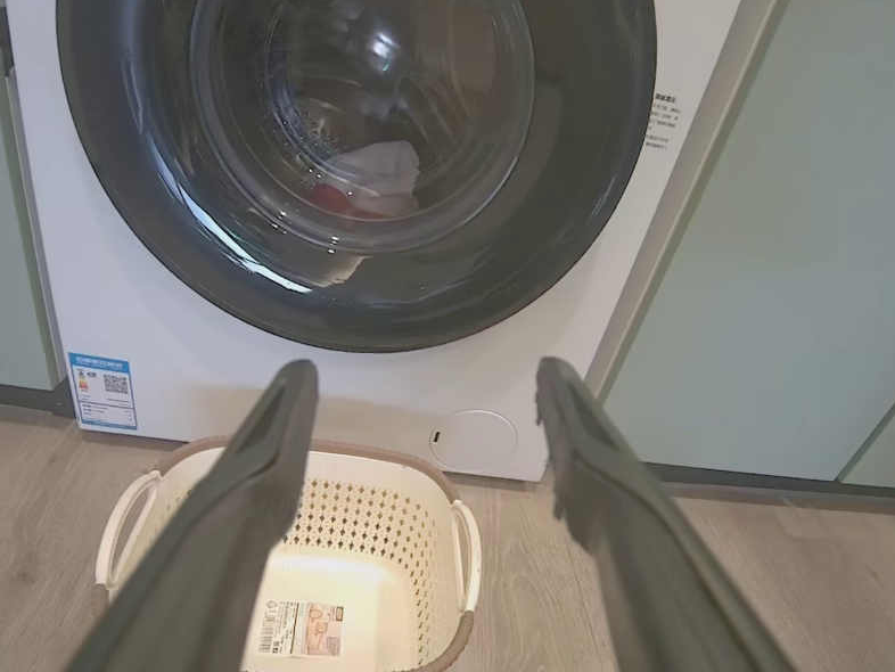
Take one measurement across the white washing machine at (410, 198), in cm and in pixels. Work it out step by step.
Real size ≈ 60.9 cm
Opposite edges: (32, 198), (658, 198)
Size in the image = 658 − 32 = 626 px
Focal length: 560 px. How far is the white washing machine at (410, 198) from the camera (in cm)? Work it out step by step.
Depth = focal length × real size / size in the image = 560 × 60.9 / 626 = 54.5 cm
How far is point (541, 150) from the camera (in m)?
0.50
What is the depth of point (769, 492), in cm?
88.9
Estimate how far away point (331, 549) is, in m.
0.63
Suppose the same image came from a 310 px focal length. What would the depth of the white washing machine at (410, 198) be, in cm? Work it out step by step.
Depth = focal length × real size / size in the image = 310 × 60.9 / 626 = 30.2 cm
